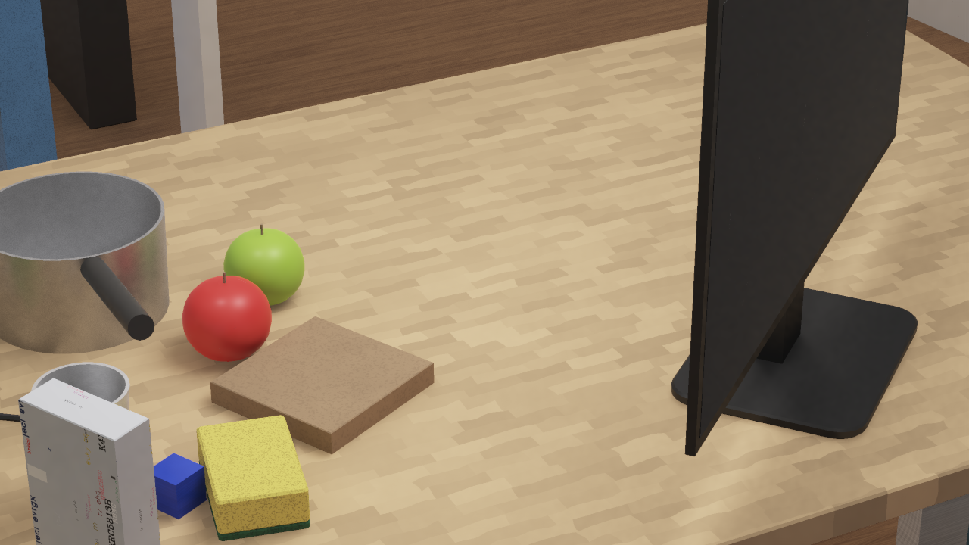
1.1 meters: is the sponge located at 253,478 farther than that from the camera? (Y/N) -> Y
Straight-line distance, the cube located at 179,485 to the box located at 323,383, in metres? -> 0.19
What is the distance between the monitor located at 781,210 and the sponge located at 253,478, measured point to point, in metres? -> 0.47
